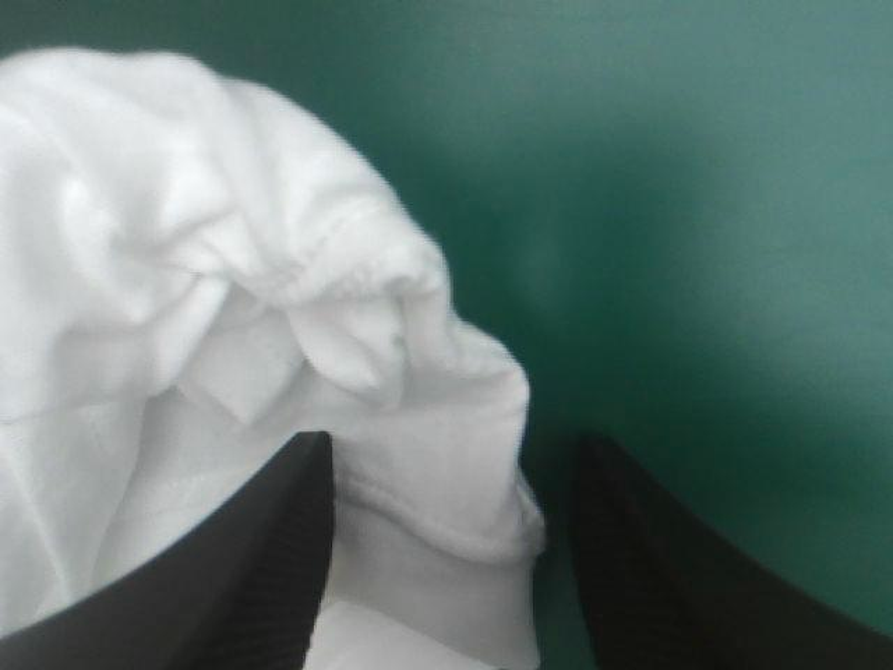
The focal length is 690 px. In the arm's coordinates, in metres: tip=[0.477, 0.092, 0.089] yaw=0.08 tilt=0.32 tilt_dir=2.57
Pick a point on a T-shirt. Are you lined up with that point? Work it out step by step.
T-shirt: pixel (420, 462)
Spot straight below the gripper: (452, 483)
Offset right in the picture ≈ -0.005 m
Offset up in the picture ≈ 0.004 m
Picture right, in the arm's axes = (cos(yaw), sin(yaw)) = (cos(0.08), sin(0.08)) = (0.997, 0.080)
Picture up, in the arm's axes = (-sin(yaw), cos(yaw)) = (-0.080, 0.997)
Move = offset right × picture right + offset up × picture up = -0.005 × (0.997, 0.080) + 0.004 × (-0.080, 0.997) = (-0.005, 0.004) m
Goal = tip + move = (0.477, 0.092) + (-0.005, 0.004) = (0.472, 0.096) m
Length of the move = √((-0.005)² + 0.004²) = 0.006 m
Lined up (within 0.02 m)? 0.006 < 0.02, so yes
